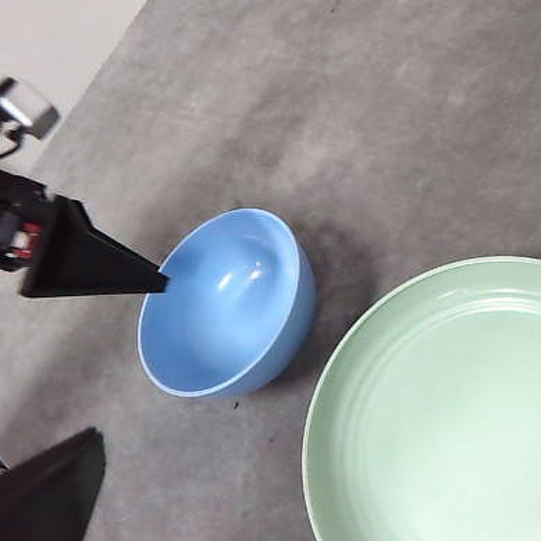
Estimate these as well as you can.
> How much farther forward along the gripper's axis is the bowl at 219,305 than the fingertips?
33.5 cm
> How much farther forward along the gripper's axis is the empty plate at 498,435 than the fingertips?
17.5 cm
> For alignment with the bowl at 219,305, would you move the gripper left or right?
left
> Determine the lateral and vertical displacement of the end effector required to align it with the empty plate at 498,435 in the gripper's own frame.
right: 8.6 cm, then down: 11.5 cm
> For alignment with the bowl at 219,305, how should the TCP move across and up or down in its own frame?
left: 8.7 cm, then down: 10.6 cm
